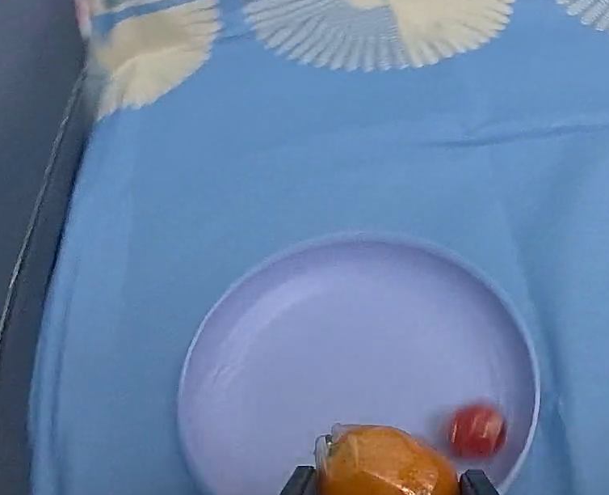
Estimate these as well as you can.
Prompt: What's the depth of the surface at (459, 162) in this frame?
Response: about 43.6 cm

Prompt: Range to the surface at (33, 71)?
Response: about 46.2 cm

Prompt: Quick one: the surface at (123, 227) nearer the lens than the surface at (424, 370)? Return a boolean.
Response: false

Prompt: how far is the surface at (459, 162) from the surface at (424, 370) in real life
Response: about 17.6 cm

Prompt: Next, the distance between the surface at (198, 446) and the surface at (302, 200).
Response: about 19.9 cm

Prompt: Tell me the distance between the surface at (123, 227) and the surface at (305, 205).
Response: about 14.1 cm

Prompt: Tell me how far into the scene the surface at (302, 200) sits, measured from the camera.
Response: about 44.0 cm

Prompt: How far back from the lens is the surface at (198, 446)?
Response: about 31.1 cm

